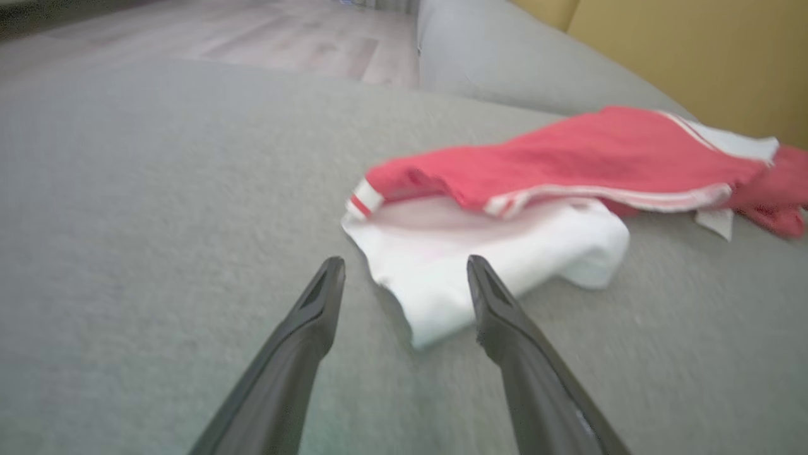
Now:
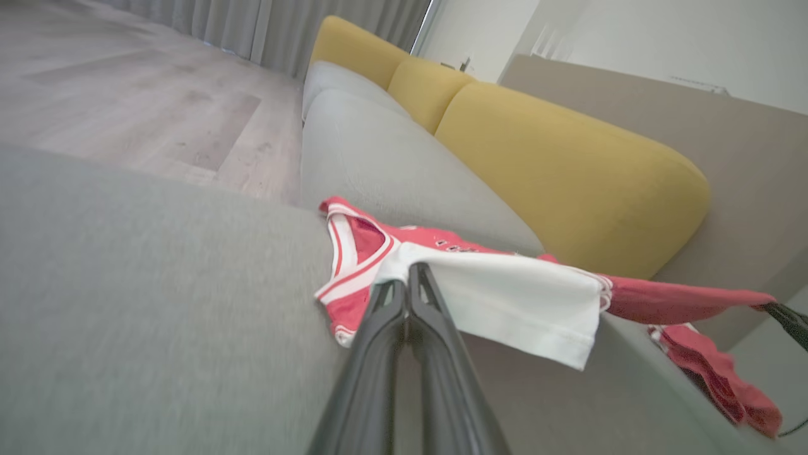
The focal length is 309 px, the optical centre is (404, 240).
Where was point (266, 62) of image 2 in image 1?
[380, 5]
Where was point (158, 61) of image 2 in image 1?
[290, 24]
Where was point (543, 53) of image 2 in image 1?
out of view
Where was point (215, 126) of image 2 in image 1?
[342, 70]
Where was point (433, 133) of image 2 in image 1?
[564, 30]
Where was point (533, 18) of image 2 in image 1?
out of view
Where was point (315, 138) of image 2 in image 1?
[431, 54]
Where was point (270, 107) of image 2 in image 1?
[387, 45]
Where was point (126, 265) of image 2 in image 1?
[294, 105]
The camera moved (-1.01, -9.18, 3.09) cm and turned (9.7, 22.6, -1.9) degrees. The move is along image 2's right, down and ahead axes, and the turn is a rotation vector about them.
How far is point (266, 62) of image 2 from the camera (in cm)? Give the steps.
Same point in image 1: (380, 5)
Lens distortion: small
With the camera's turn undone = (380, 5) rotated by (-9.7, -22.6, 1.9) degrees = (264, 57)
Parallax in y = 57 - 62 = -5 px, too small to triangulate
Depth ~ 298.8 cm
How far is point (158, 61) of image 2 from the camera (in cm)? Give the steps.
Same point in image 1: (290, 24)
Lens distortion: too large to triangulate
Depth ~ 173.1 cm
